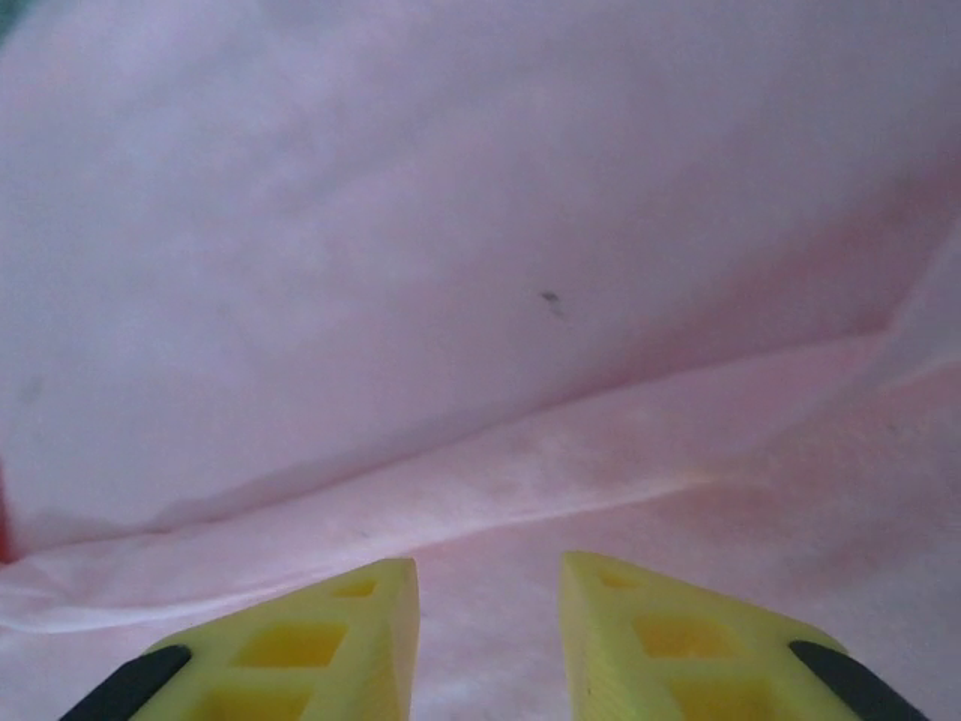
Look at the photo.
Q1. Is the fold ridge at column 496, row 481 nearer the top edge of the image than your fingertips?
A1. yes

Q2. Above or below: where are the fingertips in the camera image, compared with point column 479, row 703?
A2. above

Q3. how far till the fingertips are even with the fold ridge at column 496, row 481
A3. roughly 3.8cm

